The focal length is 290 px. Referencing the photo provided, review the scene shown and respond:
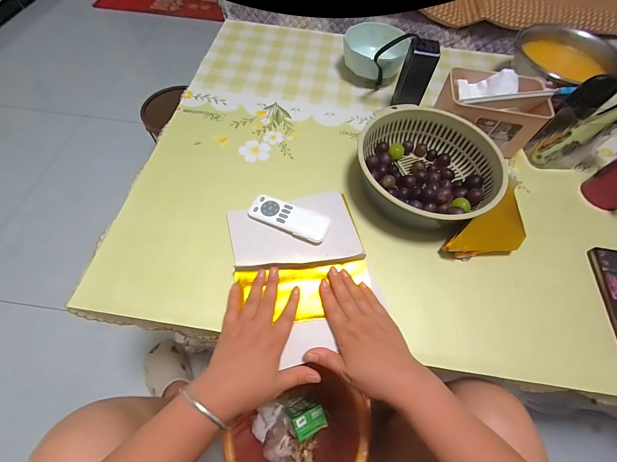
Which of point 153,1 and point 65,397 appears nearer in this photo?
point 65,397

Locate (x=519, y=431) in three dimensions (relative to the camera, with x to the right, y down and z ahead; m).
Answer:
(0.258, 0.246, 0.357)

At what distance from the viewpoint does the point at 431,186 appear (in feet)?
1.636

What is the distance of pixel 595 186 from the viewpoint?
0.513 m

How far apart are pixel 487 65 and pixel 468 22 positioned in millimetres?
450

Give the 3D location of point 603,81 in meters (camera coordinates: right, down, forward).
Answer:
(0.452, -0.230, 0.447)

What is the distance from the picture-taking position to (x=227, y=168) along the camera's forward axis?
51.6 cm

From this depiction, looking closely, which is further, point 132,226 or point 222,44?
point 222,44

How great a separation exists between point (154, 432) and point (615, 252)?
0.659 meters

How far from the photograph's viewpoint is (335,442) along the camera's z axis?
0.589 metres

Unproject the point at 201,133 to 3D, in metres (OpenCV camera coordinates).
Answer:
(-0.204, -0.186, 0.555)

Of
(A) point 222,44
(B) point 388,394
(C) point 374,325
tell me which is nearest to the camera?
(B) point 388,394

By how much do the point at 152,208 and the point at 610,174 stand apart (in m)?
0.751

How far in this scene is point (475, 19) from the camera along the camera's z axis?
102.5 cm

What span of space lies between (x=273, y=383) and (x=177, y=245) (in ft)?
0.800

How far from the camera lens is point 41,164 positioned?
113.5 centimetres

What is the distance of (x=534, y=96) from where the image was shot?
49.7 centimetres

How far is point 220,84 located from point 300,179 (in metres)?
0.312

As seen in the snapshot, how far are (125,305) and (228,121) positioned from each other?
380 mm

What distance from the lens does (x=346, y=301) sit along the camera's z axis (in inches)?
15.22

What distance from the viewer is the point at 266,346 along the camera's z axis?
1.144 ft

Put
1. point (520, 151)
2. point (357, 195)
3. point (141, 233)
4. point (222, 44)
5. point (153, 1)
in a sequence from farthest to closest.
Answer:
point (153, 1) → point (222, 44) → point (520, 151) → point (357, 195) → point (141, 233)

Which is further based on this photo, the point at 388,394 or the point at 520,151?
the point at 520,151
